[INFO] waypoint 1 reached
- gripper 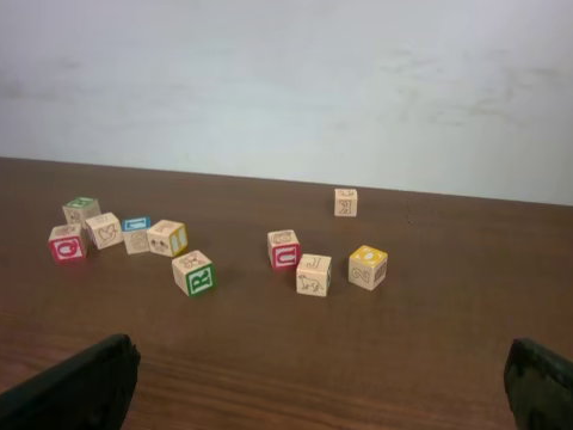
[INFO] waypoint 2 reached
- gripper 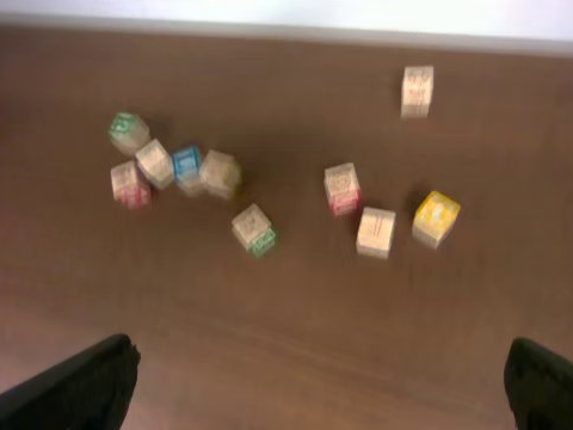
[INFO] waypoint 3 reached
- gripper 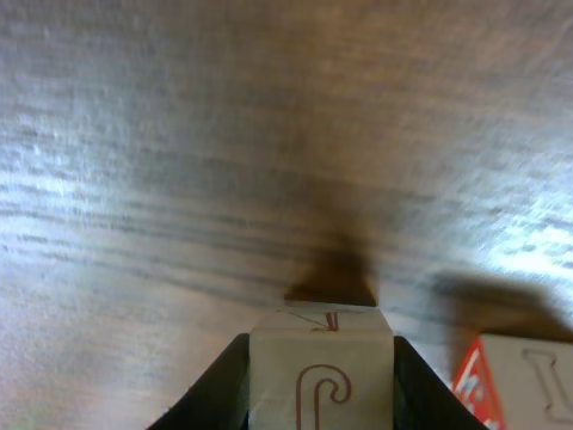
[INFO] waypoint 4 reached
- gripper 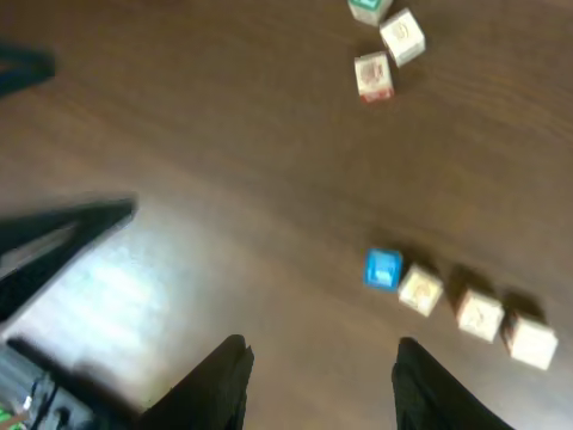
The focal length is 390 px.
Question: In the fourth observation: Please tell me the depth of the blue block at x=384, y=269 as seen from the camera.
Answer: approx. 33.9 cm

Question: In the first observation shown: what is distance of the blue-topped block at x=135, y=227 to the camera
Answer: approx. 45.8 cm

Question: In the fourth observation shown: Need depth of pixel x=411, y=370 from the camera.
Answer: approx. 7.7 cm

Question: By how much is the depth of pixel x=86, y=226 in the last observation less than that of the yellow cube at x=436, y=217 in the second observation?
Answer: 17.4 cm

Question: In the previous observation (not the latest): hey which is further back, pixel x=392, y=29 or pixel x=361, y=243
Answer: pixel x=361, y=243

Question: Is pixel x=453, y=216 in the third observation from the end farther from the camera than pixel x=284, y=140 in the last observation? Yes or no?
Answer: no

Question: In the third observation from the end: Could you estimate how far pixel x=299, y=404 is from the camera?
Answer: approx. 34.2 cm

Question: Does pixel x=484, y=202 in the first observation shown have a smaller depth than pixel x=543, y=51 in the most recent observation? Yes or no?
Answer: no

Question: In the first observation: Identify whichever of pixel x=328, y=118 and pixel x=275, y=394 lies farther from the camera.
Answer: pixel x=328, y=118

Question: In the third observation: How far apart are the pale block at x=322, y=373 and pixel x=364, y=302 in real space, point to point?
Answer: approx. 3.1 cm

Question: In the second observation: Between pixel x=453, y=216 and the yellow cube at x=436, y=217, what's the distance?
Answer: approx. 1.5 cm

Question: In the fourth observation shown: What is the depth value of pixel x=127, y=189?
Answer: approx. 49.2 cm

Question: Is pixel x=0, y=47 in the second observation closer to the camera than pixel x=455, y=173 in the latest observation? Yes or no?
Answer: no

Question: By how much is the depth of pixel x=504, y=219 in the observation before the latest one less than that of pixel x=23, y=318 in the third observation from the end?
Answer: 36.1 cm

